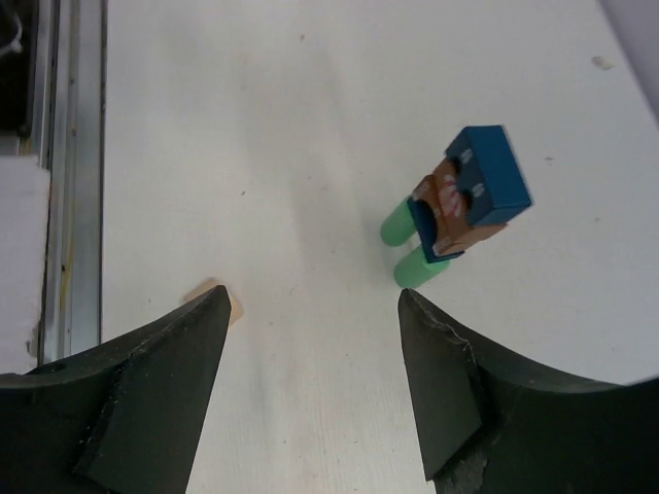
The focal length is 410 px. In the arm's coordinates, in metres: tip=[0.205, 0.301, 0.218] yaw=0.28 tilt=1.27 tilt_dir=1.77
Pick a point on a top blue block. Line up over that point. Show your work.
Top blue block: pixel (490, 180)
Going straight down, the gripper lands at: (264, 359)
Error right in the picture ≈ 0.114 m
Error up in the picture ≈ 0.090 m
Picture right, in the arm's axes = (cos(yaw), sin(yaw)) = (cos(0.28), sin(0.28)) = (0.961, 0.276)
Picture up, in the arm's axes = (-sin(yaw), cos(yaw)) = (-0.276, 0.961)
Move = error right · picture right + error up · picture up = 0.114 · (0.961, 0.276) + 0.090 · (-0.276, 0.961) = (0.085, 0.118) m
New position = tip + move = (0.205, 0.301) + (0.085, 0.118) = (0.290, 0.419) m
Distance to move = √(0.085² + 0.118²) = 0.145 m
Lined up before the move (within 0.02 m)? 0.145 ≥ 0.02, so no
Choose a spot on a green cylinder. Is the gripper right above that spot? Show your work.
Green cylinder: pixel (396, 228)
Going straight down, the gripper lands at: (264, 359)
Error right in the picture ≈ 0.111 m
Error up in the picture ≈ 0.117 m
Picture right, in the arm's axes = (cos(yaw), sin(yaw)) = (cos(0.28), sin(0.28)) = (0.961, 0.276)
Picture up, in the arm's axes = (-sin(yaw), cos(yaw)) = (-0.276, 0.961)
Move = error right · picture right + error up · picture up = 0.111 · (0.961, 0.276) + 0.117 · (-0.276, 0.961) = (0.074, 0.143) m
New position = tip + move = (0.205, 0.301) + (0.074, 0.143) = (0.279, 0.444) m
Distance to move = √(0.074² + 0.143²) = 0.161 m
Lined up (within 0.02 m)? 0.161 ≥ 0.02, so no
